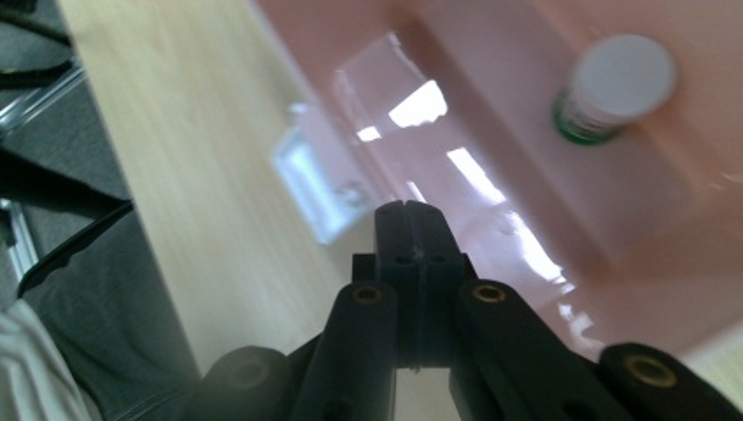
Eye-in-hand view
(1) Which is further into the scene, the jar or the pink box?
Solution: The pink box
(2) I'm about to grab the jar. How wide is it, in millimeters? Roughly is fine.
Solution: Around 38 millimetres
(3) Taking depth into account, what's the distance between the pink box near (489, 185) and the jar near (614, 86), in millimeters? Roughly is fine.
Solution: Around 84 millimetres
